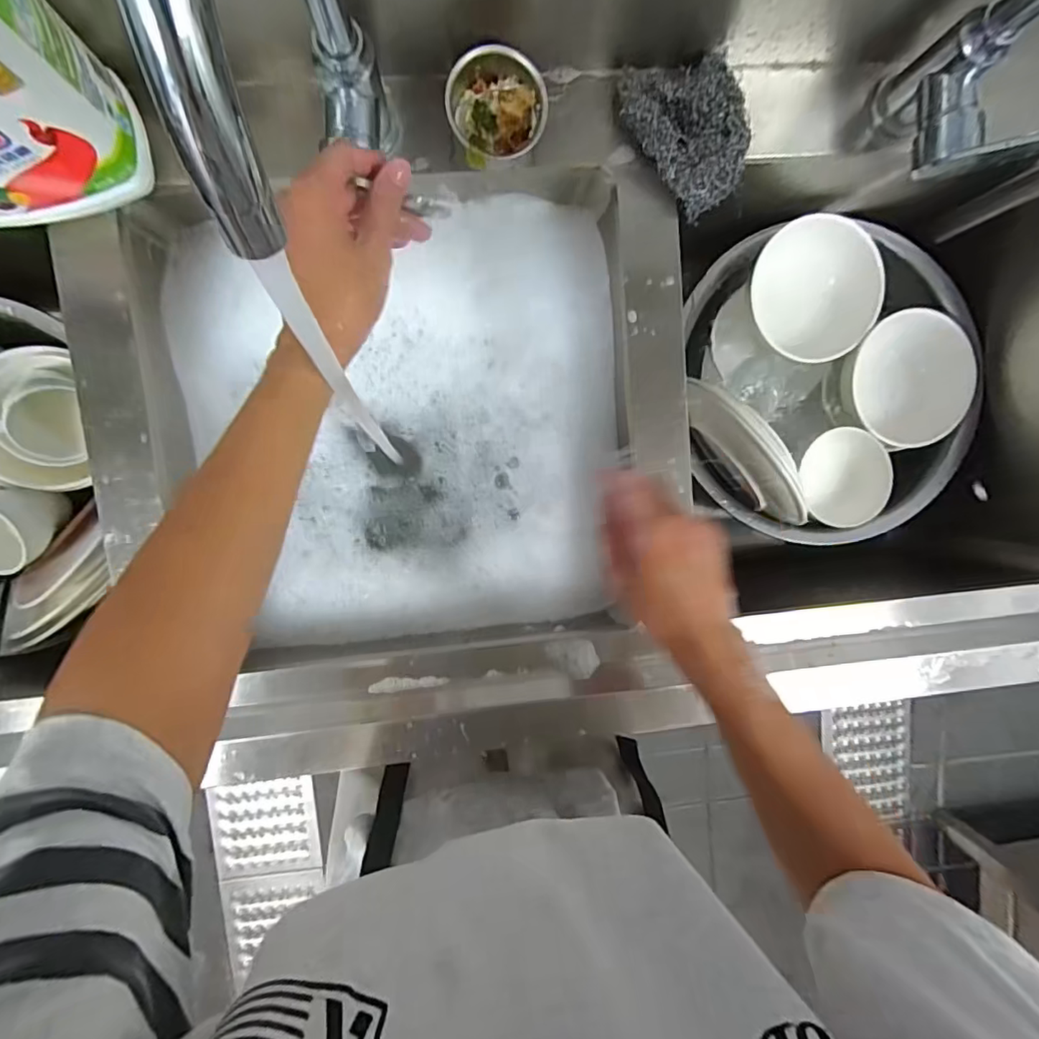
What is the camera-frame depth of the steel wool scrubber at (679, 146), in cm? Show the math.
Edges: (692, 61), (691, 223)
Actual size parallel to the image plane ≈ 13.0 cm
Size in pixels = √((692 - 691)² + (223 - 61)²) = 162 px
Focal length ≈ 540 px
Depth = focal length × actual size / size in pixels = 540 × 13.0 / 162 = 43.3 cm
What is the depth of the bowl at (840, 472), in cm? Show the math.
Edges: (845, 426), (845, 529)
Actual size parallel to the image plane ≈ 12.1 cm
Size in pixels = 529 - 426 = 103 px
Depth = focal length × actual size / size in pixels = 540 × 12.1 / 103 = 63.4 cm
